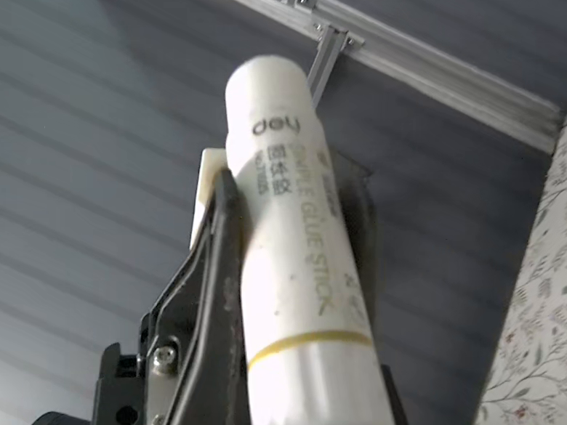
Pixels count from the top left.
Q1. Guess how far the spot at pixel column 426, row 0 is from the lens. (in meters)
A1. 0.706

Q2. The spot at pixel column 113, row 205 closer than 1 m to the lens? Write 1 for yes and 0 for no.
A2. 1

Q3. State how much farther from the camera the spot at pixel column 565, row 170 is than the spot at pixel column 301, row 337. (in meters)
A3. 0.602

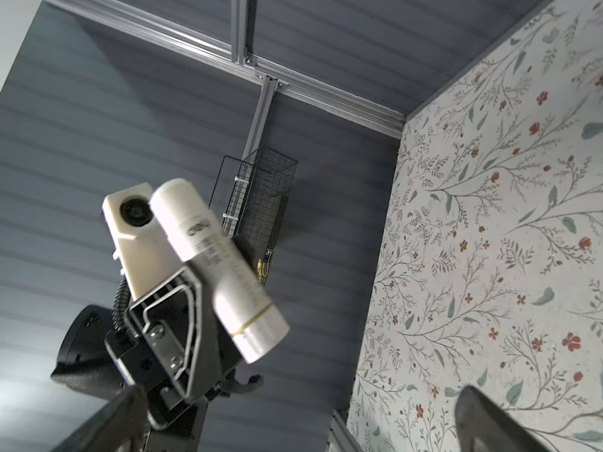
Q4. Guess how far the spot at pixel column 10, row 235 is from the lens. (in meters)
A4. 0.671

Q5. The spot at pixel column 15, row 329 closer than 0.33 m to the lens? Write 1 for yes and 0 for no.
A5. 0

